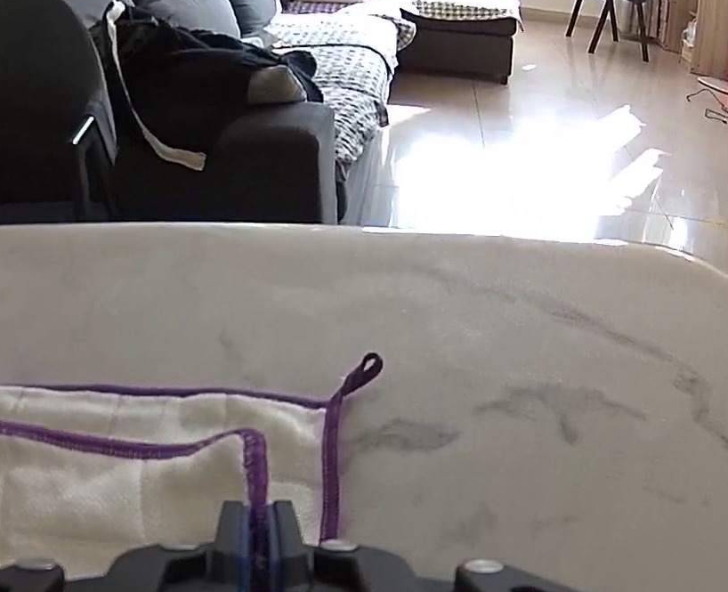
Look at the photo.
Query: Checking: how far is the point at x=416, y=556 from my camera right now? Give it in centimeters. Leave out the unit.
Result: 21.2
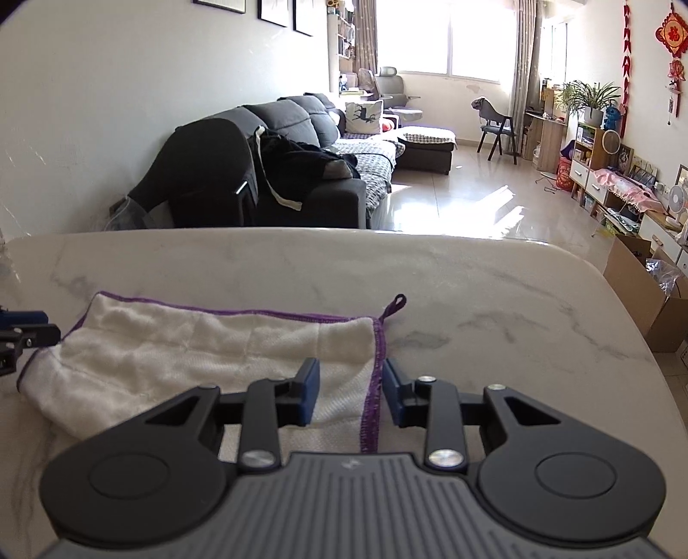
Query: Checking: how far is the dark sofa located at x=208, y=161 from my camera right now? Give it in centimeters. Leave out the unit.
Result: 93.4
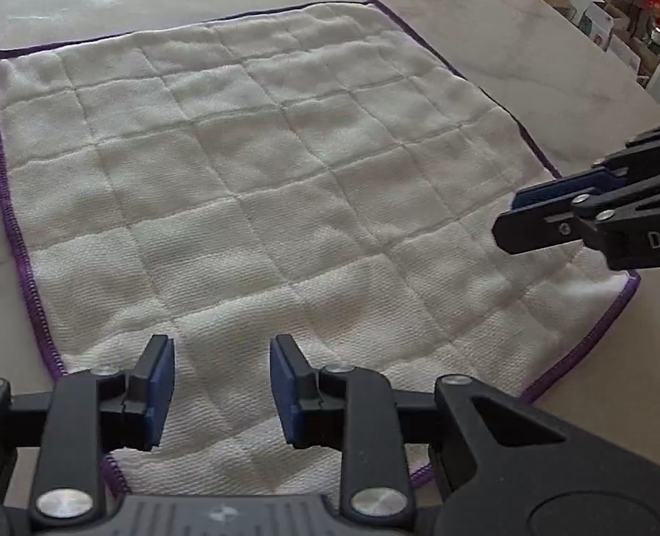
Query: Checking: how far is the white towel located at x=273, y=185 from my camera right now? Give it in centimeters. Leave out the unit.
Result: 24.0
